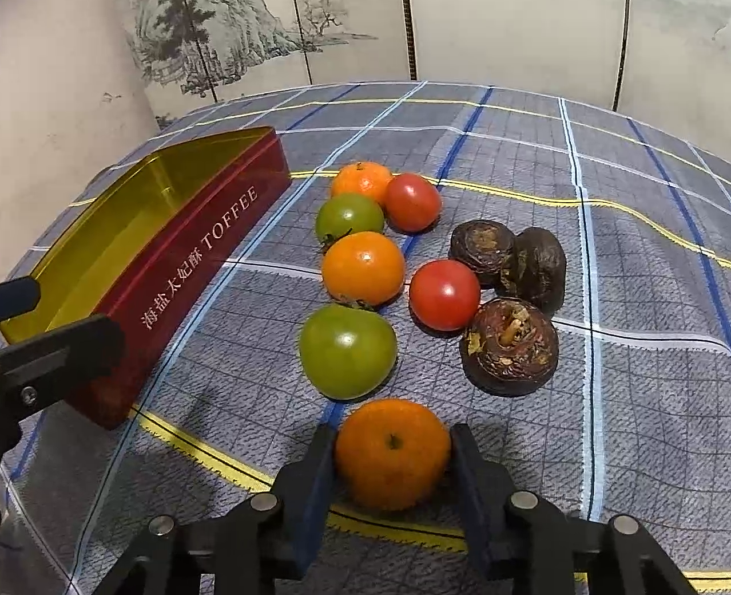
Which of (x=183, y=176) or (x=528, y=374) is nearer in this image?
(x=528, y=374)

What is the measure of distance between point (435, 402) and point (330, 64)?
3.774 feet

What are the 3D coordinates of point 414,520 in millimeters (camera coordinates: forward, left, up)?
(97, -15, -72)

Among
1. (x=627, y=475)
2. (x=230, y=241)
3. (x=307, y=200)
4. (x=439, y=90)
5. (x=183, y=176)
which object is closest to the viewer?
(x=627, y=475)

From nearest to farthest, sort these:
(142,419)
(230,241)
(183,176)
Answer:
1. (142,419)
2. (230,241)
3. (183,176)

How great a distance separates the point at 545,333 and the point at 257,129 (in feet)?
0.825

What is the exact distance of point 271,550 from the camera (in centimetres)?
5.8

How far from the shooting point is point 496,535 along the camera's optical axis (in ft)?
0.194

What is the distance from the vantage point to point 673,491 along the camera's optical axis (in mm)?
82

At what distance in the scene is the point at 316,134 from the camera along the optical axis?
1.154 ft

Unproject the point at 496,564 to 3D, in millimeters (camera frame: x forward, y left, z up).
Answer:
(53, -26, -54)

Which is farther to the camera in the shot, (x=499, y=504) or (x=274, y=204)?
(x=274, y=204)

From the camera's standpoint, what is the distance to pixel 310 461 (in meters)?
0.090

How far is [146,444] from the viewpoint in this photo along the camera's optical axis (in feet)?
0.446

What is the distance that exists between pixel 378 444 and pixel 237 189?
0.191m

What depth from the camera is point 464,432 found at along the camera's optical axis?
101 millimetres

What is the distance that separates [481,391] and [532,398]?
21 millimetres

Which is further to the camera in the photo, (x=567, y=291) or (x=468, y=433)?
(x=567, y=291)

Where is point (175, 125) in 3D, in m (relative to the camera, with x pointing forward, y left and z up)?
(0.612, 0.410, 0.381)

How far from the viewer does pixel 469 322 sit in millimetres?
139

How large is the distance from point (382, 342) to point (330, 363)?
0.80 inches

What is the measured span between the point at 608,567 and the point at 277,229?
0.242 metres

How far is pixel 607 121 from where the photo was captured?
0.339 meters
